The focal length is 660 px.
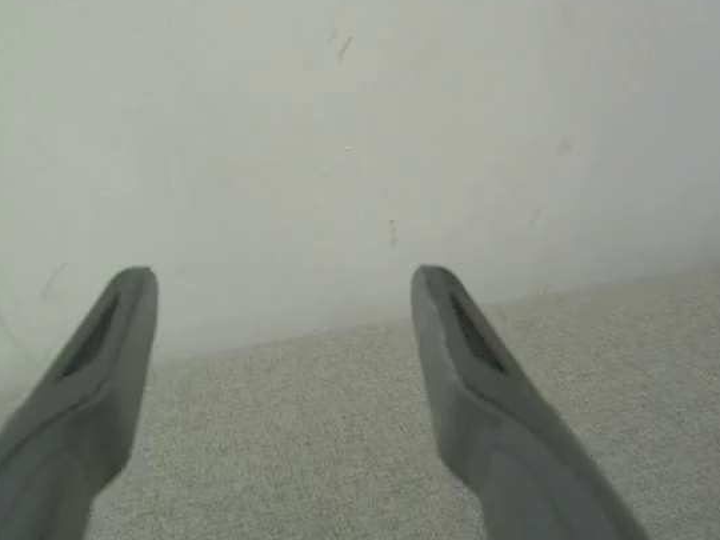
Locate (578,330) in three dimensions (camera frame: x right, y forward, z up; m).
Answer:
(0.105, 0.333, -0.029)

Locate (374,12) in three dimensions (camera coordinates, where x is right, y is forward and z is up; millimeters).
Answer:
(8, 383, 155)

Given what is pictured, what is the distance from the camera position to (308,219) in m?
0.435

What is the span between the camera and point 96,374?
7.7 cm

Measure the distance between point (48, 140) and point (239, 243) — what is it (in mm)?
134

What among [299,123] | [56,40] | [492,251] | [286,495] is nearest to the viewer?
[286,495]

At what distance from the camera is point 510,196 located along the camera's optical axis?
0.473m

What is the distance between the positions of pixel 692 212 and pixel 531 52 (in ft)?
0.674

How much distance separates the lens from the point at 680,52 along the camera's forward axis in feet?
1.506

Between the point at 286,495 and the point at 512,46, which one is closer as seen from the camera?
the point at 286,495

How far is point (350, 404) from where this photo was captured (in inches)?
11.24

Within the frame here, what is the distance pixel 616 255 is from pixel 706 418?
0.921 feet

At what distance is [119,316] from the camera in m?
0.086

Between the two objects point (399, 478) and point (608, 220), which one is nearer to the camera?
point (399, 478)

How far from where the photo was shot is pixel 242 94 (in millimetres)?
383

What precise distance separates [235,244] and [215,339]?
73 mm

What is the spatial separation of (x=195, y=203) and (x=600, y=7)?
295 millimetres

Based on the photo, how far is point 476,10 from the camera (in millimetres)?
401

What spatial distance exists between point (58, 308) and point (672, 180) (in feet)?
1.483

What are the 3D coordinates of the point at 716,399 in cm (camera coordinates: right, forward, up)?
(13.9, 27.2, -5.0)

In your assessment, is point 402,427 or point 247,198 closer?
point 402,427

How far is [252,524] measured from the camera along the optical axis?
0.225 metres

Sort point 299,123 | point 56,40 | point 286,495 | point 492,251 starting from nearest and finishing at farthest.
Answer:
point 286,495
point 56,40
point 299,123
point 492,251
